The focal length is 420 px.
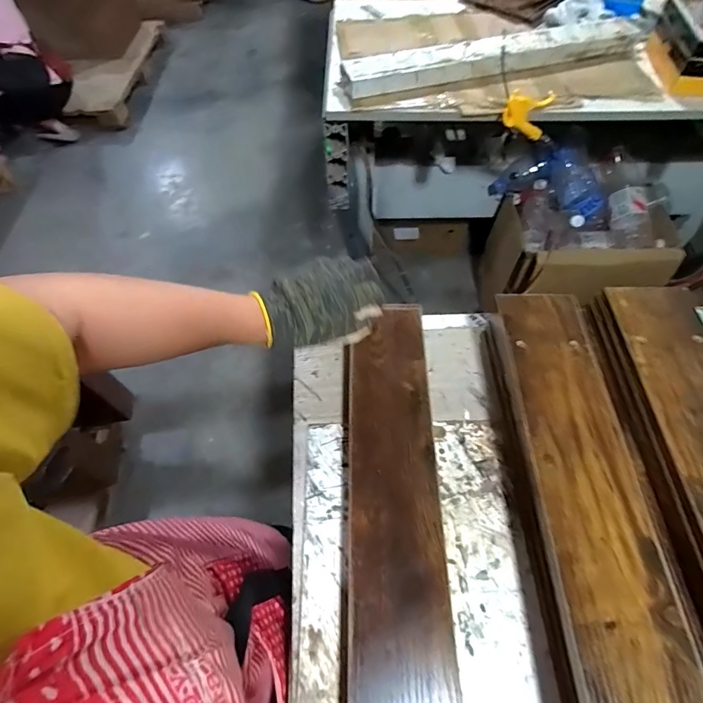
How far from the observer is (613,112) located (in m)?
0.874

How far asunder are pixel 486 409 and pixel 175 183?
239.4 centimetres

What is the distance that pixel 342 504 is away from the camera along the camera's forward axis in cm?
42.7

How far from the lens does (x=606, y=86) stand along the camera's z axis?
894mm

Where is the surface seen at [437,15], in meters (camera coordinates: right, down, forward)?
(0.223, -0.875, 1.093)

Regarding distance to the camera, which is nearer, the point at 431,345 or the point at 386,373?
the point at 386,373

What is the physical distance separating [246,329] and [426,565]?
0.274m

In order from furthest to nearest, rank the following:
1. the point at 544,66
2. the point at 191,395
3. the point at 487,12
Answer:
the point at 191,395 → the point at 487,12 → the point at 544,66

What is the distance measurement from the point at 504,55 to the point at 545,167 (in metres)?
0.443

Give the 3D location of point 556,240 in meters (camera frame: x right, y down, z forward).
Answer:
(0.627, -0.339, 1.289)

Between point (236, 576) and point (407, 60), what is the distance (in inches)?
39.02

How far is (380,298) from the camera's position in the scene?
47.7 cm

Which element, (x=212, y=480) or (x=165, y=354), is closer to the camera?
(x=165, y=354)

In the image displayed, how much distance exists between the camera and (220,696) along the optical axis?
19.9 centimetres

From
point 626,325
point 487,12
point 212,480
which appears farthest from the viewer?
point 212,480

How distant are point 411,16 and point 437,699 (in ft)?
4.539

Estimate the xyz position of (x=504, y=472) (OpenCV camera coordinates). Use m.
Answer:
(0.162, 0.128, 0.445)

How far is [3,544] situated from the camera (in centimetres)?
15.3

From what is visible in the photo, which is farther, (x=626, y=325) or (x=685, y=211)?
(x=685, y=211)

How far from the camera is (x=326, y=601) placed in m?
0.384

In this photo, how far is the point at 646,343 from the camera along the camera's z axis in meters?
0.412

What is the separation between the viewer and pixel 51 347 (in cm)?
24.2

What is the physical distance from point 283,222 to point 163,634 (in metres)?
2.177
